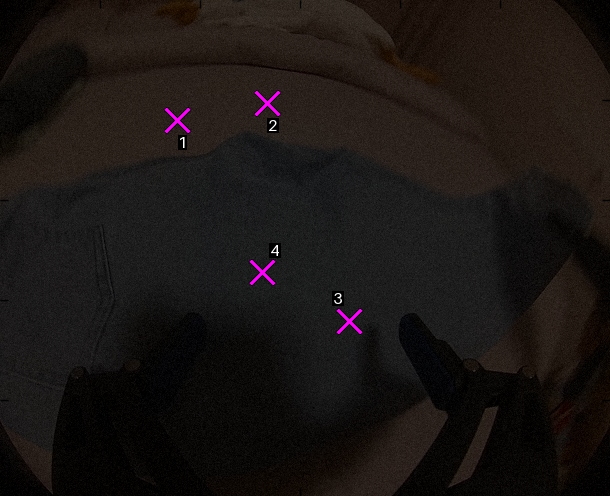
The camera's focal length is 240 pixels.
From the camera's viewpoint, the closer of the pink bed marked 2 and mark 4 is mark 4.
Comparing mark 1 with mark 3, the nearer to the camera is mark 3.
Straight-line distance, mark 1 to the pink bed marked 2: 0.123 meters.
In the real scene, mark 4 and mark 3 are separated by 0.058 meters, point to point.
